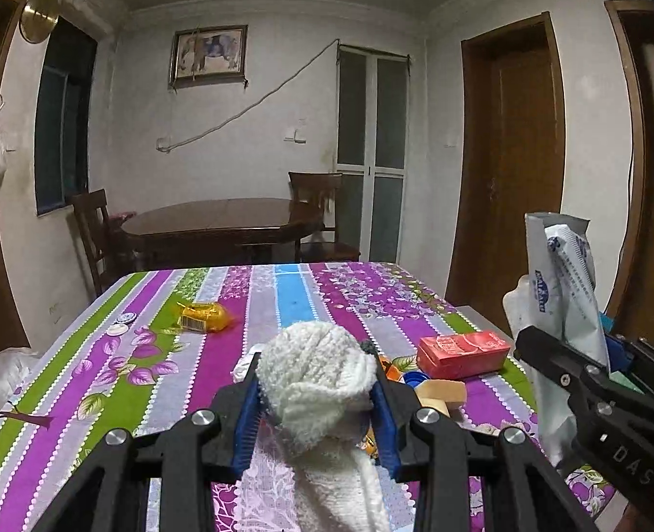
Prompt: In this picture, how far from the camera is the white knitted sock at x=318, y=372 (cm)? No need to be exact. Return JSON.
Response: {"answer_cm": 9}

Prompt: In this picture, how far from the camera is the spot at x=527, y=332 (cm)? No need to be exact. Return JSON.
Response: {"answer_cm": 12}

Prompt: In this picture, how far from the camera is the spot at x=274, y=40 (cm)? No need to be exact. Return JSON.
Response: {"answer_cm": 182}

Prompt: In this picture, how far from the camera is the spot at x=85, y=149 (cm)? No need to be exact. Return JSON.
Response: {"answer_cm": 155}

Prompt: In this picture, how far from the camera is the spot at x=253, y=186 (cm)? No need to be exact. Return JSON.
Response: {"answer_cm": 217}

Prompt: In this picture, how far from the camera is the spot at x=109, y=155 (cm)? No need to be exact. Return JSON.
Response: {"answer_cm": 174}

